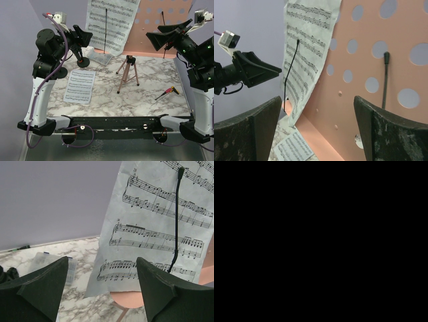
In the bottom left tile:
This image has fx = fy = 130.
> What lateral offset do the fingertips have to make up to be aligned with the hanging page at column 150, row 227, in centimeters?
6.6 centimeters to the right
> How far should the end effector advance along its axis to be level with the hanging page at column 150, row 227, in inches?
2.0 inches
